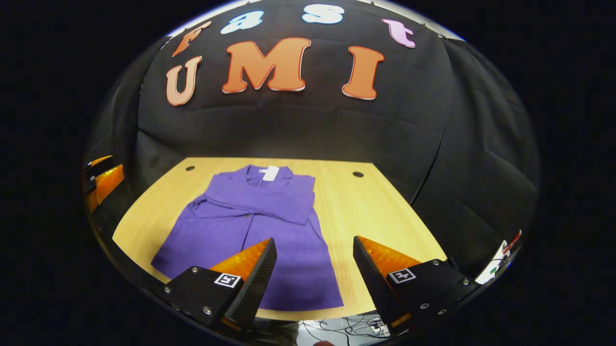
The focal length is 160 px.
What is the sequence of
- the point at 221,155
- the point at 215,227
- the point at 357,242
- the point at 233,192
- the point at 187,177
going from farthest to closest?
the point at 221,155 → the point at 187,177 → the point at 233,192 → the point at 215,227 → the point at 357,242

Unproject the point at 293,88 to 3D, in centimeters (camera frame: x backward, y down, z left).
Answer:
(-52.5, -40.7, 6.2)

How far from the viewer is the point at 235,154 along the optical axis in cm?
74.0

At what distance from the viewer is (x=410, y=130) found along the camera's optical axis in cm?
64.4

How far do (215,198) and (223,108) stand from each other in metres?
0.473

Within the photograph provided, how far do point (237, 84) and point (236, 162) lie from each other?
0.431 m

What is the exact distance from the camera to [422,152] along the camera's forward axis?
69.1 centimetres

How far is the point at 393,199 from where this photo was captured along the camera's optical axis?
0.530 metres

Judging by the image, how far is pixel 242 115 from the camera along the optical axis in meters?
0.595

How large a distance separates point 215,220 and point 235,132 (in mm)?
507

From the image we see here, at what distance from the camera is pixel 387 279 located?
65 millimetres

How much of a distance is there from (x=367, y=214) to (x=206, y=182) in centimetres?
60.9

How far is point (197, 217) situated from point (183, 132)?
2.073 ft

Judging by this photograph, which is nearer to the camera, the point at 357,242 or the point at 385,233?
the point at 357,242

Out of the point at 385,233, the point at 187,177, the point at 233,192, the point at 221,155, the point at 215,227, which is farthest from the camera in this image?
the point at 221,155

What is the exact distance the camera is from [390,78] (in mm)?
478

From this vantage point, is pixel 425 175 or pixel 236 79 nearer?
pixel 236 79

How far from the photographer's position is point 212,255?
236mm

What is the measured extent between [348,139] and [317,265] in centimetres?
63.0

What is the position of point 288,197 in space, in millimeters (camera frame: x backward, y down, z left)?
(-459, 70, 59)

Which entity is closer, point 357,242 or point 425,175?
point 357,242

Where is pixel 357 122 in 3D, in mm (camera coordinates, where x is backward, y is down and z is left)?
(-646, -289, -227)

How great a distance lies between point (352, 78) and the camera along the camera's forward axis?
0.491 metres
